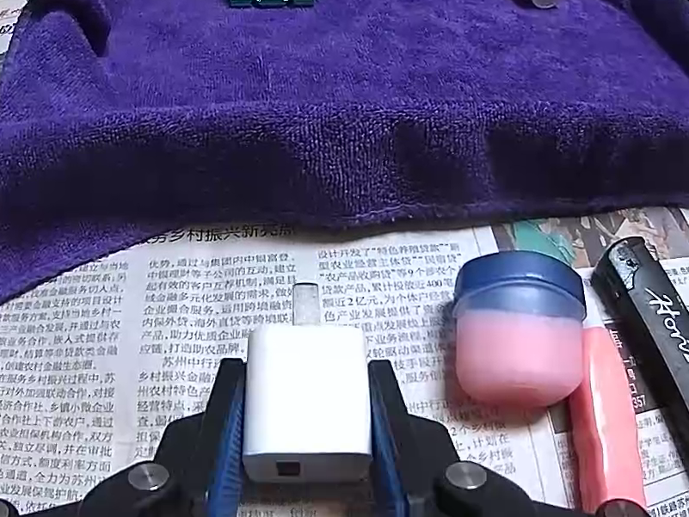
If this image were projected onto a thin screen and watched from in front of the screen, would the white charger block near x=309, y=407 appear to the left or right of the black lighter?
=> left
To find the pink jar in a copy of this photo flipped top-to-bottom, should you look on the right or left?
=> right
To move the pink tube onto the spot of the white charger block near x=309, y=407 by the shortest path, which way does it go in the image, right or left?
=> left
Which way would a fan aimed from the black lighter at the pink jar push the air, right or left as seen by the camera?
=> left
